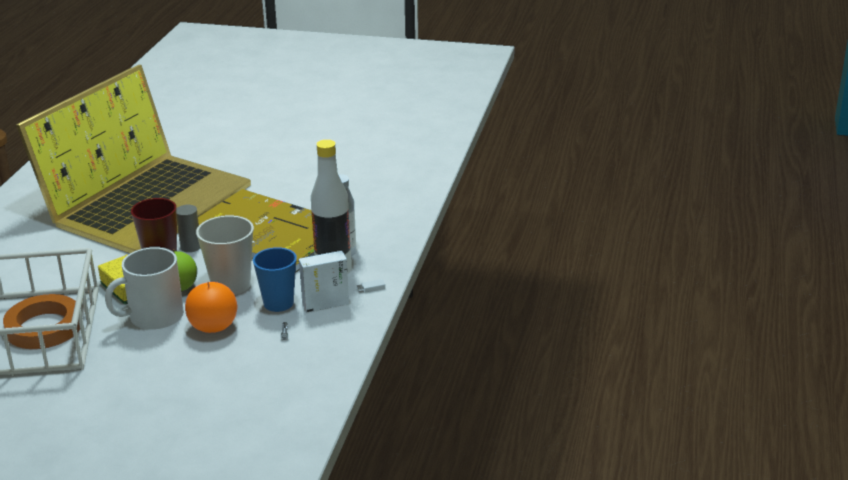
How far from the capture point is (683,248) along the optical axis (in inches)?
142.84

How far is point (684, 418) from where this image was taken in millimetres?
2966

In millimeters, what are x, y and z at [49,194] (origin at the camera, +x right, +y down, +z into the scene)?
(-654, -79, 2199)

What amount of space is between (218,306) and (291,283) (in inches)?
5.04

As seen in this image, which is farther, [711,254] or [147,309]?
[711,254]

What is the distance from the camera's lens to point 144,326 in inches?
76.47

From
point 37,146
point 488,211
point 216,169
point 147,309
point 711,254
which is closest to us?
point 147,309

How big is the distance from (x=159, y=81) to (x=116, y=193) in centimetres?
53.7

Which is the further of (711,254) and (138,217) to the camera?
(711,254)

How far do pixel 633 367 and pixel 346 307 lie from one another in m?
1.338

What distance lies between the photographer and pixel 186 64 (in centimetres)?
284.8

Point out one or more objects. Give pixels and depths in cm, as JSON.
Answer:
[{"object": "bottle", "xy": [330, 206], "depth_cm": 199.3}]

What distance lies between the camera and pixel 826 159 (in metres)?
4.093

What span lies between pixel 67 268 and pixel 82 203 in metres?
0.195

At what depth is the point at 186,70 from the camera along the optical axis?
9.245 ft

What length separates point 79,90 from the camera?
466.3 centimetres

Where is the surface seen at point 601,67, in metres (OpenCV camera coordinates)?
(0.673, -0.654, 4.772)

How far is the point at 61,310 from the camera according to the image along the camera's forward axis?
197.4 cm
